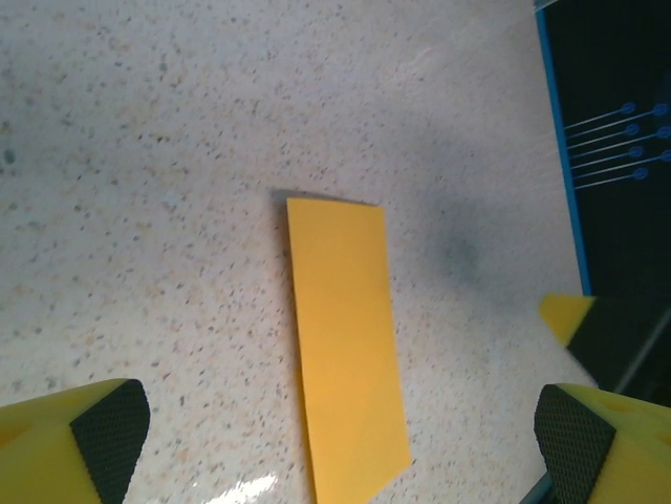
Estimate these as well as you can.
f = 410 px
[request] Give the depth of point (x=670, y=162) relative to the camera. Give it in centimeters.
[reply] ~62.1 centimeters
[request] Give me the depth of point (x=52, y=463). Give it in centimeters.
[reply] ~6.5 centimeters
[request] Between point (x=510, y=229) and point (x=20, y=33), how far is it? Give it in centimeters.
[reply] ~46.4 centimeters
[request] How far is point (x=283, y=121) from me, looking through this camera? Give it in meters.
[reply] ~0.260 meters
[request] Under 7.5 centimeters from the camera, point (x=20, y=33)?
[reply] No
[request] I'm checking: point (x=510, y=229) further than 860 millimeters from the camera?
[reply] No
